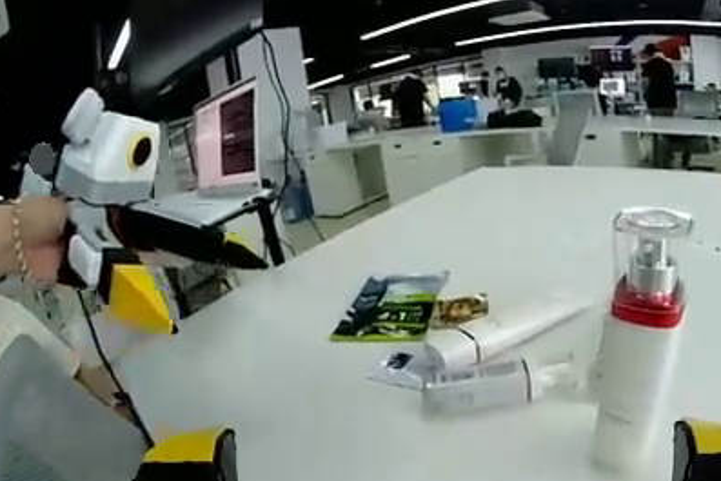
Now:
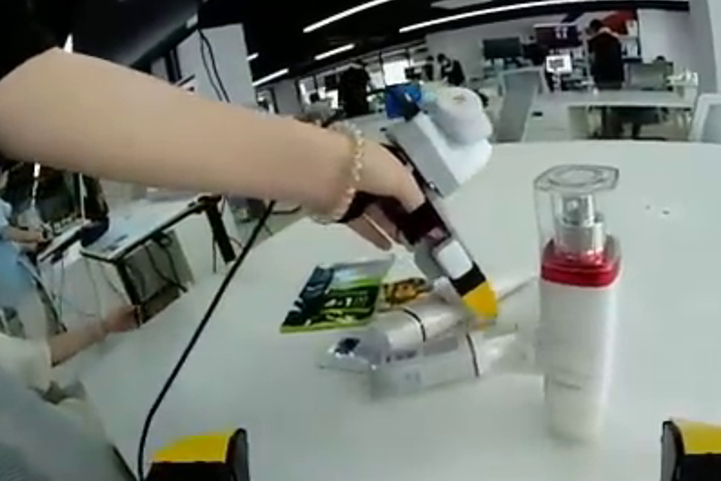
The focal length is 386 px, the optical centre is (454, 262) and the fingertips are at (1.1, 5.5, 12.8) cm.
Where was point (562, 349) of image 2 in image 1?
[619, 384]
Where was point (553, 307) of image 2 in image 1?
[615, 343]
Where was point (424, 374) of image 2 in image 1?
[477, 396]
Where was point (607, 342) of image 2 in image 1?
[663, 380]
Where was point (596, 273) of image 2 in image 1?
[663, 314]
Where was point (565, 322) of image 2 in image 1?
[626, 358]
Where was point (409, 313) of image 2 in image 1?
[464, 333]
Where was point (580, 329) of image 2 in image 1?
[640, 366]
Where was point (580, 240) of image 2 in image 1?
[651, 281]
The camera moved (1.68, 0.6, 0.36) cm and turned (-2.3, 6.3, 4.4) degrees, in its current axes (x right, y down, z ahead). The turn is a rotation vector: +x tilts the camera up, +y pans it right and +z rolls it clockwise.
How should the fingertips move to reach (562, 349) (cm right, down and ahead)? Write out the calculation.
In image 1: (619, 384)
Lens distortion: too large to triangulate
Depth ≈ 19.6 cm
Right of the camera ≈ 5.7 cm
Down from the camera ≈ 4.6 cm
From the fingertips = (right, down, depth) - fingertips = (5.7, 4.6, 19.6) - (1.1, 5.5, 12.8) = (4.6, -0.9, 6.8) cm
If I closed now, would that point be between the fingertips? no
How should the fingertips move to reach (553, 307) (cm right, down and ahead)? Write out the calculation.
In image 1: (615, 343)
Lens distortion: too large to triangulate
Depth ≈ 18.9 cm
Right of the camera ≈ 5.0 cm
Down from the camera ≈ 2.3 cm
From the fingertips = (right, down, depth) - fingertips = (5.0, 2.3, 18.9) - (1.1, 5.5, 12.8) = (3.9, -3.2, 6.1) cm
If I closed now, would that point be between the fingertips? no
